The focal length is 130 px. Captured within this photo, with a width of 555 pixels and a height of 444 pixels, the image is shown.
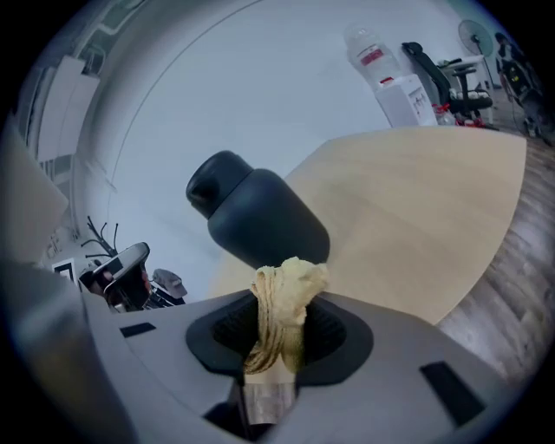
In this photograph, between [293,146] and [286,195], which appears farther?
[293,146]

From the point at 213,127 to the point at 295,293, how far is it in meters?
1.140

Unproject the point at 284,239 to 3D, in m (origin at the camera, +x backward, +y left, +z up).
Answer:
(-0.154, -0.006, -0.020)

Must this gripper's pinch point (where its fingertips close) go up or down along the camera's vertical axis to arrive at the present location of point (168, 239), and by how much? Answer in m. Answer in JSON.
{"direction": "down", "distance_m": 0.132}

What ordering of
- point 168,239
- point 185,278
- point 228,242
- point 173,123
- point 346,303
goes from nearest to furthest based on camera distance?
1. point 346,303
2. point 228,242
3. point 173,123
4. point 168,239
5. point 185,278

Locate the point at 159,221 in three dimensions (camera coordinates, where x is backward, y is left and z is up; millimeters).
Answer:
(-1102, 1241, 16)

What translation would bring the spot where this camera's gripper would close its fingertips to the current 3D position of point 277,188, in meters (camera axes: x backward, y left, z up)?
(-0.043, -0.006, 0.093)

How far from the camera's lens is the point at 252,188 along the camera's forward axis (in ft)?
0.453

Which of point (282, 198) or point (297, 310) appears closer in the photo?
point (297, 310)

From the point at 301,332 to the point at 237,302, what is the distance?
56mm

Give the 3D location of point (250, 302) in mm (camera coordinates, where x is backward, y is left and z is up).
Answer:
(-86, 21, -57)

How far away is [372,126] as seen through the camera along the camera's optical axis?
2.679ft

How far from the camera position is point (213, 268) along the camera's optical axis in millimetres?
1408

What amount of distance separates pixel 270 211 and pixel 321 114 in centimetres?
106.6

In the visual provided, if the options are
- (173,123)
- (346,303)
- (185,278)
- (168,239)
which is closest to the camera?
(346,303)

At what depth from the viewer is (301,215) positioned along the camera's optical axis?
0.165 m

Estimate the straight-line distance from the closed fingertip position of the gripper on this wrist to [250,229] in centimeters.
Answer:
6.3

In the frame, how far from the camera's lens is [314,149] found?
2.969ft

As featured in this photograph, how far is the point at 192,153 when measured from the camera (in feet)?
2.821

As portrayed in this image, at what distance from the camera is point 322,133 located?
85.2 cm

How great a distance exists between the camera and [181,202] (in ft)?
3.396

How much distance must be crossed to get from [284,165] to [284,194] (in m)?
0.893

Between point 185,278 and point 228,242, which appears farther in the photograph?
point 185,278

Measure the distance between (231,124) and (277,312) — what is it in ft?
3.622

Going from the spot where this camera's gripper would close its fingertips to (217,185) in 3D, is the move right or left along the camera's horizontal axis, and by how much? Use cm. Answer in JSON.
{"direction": "left", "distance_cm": 5.9}

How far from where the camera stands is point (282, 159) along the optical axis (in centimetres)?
93.2

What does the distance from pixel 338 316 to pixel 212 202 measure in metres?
0.151
